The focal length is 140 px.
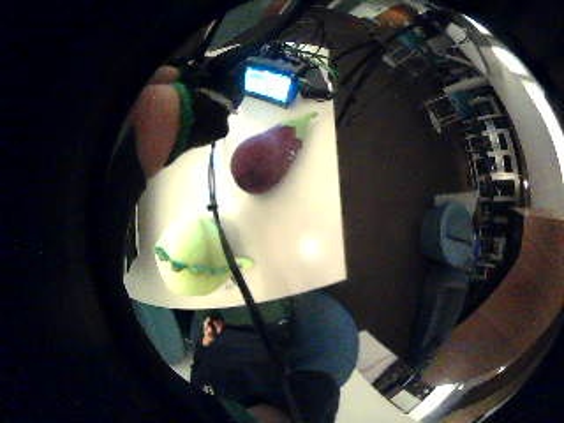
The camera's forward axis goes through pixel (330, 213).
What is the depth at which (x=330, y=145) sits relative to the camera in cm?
30.5

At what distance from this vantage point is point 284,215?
26.4 centimetres

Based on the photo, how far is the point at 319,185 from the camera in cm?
29.5

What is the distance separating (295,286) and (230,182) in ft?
0.79

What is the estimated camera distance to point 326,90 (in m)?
0.26

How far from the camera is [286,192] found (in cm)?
26.5

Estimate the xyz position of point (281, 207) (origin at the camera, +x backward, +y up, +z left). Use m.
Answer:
(-0.261, 0.012, 0.093)

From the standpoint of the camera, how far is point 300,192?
0.28 metres

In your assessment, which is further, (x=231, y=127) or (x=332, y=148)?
(x=332, y=148)

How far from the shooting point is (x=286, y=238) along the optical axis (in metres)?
0.27

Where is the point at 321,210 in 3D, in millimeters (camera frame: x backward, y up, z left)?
(-296, 6, 19)

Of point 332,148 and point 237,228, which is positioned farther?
point 332,148

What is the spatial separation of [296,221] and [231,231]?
0.416 feet

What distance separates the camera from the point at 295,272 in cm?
27.0

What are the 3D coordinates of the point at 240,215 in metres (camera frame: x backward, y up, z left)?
(-0.227, -0.005, 0.162)

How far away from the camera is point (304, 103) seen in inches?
10.79

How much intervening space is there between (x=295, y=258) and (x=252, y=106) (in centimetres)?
33.8

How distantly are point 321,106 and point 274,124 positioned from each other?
13.1 centimetres

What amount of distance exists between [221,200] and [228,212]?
0.088 ft

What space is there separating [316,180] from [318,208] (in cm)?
5.8
